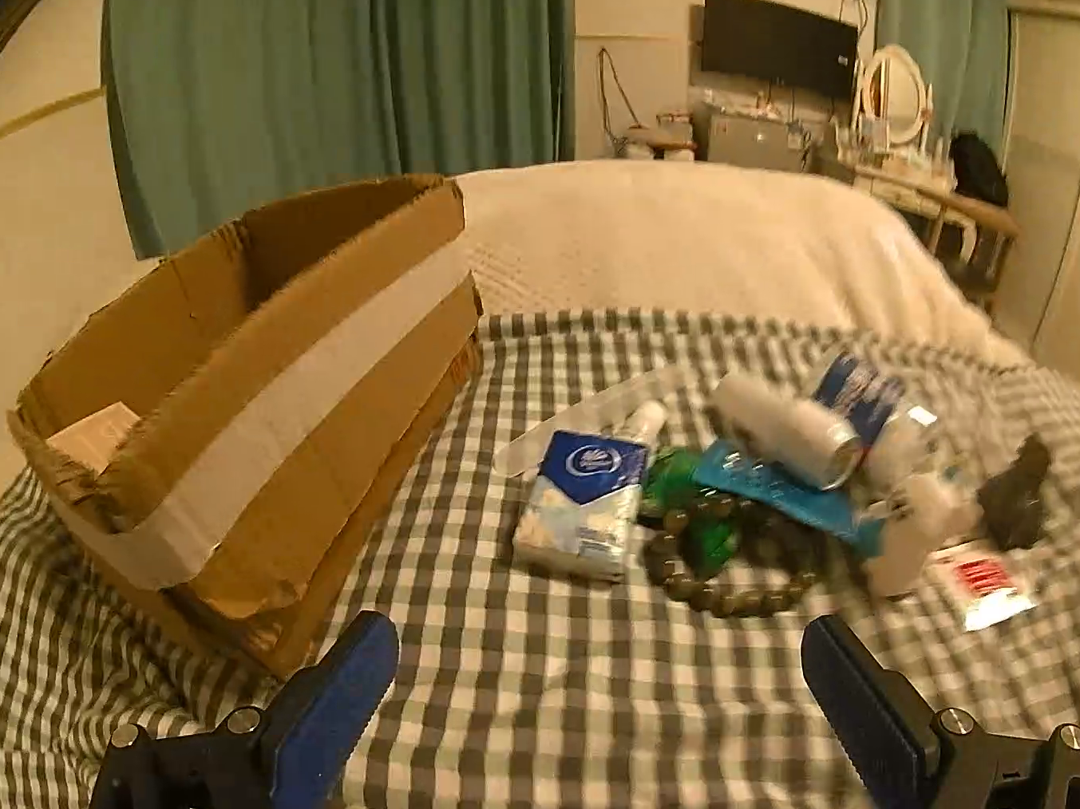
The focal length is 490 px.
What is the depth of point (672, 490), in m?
0.251
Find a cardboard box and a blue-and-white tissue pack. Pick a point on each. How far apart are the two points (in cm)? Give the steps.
Cardboard box: pixel (287, 361), depth ≈ 15.2 cm
Blue-and-white tissue pack: pixel (575, 526), depth ≈ 22.1 cm
Difference across the image ≈ 12.3 cm
Depth difference = 22.1 - 15.2 = 6.9 cm
Distance = √(difference across the image² + depth difference²) = √(12.3² + 6.9²) = 14.1 cm
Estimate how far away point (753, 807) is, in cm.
15.2
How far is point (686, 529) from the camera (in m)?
0.244
